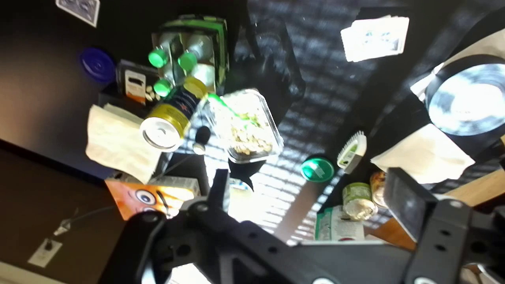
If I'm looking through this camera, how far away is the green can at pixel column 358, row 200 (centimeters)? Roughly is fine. 76 cm
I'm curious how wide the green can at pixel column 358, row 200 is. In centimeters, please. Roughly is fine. 8 cm
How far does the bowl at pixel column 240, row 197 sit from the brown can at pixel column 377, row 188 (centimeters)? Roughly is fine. 37 cm
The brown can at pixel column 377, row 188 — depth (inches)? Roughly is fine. 29 in
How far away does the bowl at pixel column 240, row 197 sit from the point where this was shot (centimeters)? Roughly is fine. 85 cm
